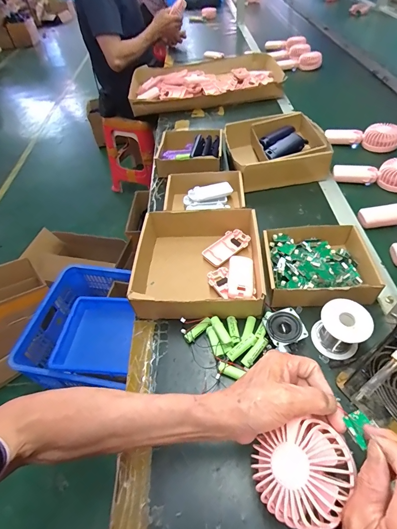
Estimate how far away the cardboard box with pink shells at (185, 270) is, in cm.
54.1
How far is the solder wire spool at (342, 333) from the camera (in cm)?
43.1
